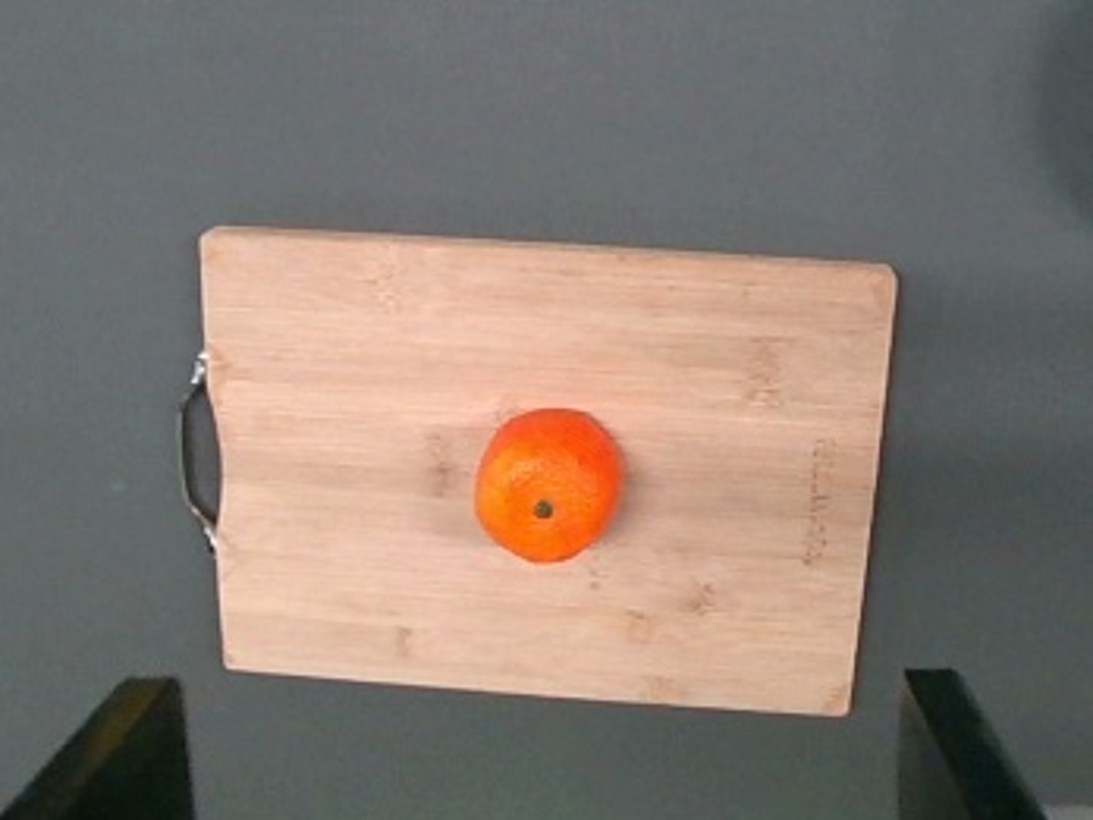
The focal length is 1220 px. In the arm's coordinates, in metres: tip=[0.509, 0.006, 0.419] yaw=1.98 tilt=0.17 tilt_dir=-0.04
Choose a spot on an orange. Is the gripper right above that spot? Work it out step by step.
Orange: pixel (548, 475)
Where the gripper would land: (668, 210)
Gap right in the image ≈ -0.052 m
Gap up in the image ≈ -0.108 m
Image right, in the arm's axes = (cos(yaw), sin(yaw)) = (cos(1.98), sin(1.98)) = (-0.398, 0.917)
Image up, in the arm's axes = (-sin(yaw), cos(yaw)) = (-0.917, -0.398)
Move = gap right · image right + gap up · image up = -0.052 · (-0.398, 0.917) + (-0.108) · (-0.917, -0.398) = (0.120, -0.005) m
Goal = tip + move = (0.509, 0.006) + (0.120, -0.005) = (0.629, 0.001) m
Distance to move = √(0.120² + (-0.005)²) = 0.120 m
Lined up (within 0.02 m)? 0.120 ≥ 0.02, so no
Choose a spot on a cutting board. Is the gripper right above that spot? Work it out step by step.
Cutting board: pixel (369, 359)
Where the gripper would land: (668, 210)
Gap right in the image ≈ -0.146 m
Gap up in the image ≈ -0.070 m
Image right, in the arm's axes = (cos(yaw), sin(yaw)) = (cos(1.98), sin(1.98)) = (-0.398, 0.917)
Image up, in the arm's axes = (-sin(yaw), cos(yaw)) = (-0.917, -0.398)
Move = gap right · image right + gap up · image up = -0.146 · (-0.398, 0.917) + (-0.070) · (-0.917, -0.398) = (0.122, -0.106) m
Goal = tip + move = (0.509, 0.006) + (0.122, -0.106) = (0.631, -0.100) m
Distance to move = √(0.122² + (-0.106)²) = 0.162 m
Lined up (within 0.02 m)? 0.162 ≥ 0.02, so no
